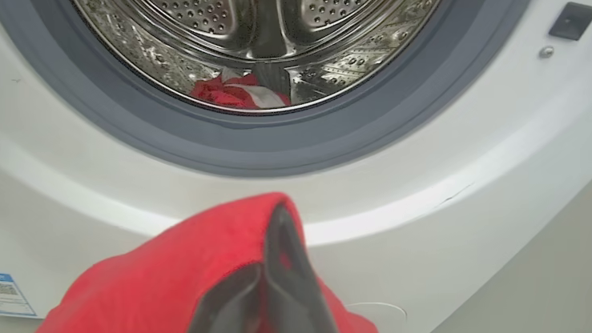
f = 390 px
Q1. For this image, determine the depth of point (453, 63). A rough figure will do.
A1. Looking through the camera, point (453, 63) is about 11 in away.

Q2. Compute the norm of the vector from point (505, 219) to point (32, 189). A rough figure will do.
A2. Point (32, 189) lies at a distance from point (505, 219) of about 17 in.

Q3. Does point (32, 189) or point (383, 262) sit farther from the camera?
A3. Looking at point (32, 189) and point (383, 262), the one further back is point (383, 262).

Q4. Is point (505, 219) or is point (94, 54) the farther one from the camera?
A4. Of point (505, 219) and point (94, 54), the one with the larger depth is point (505, 219).

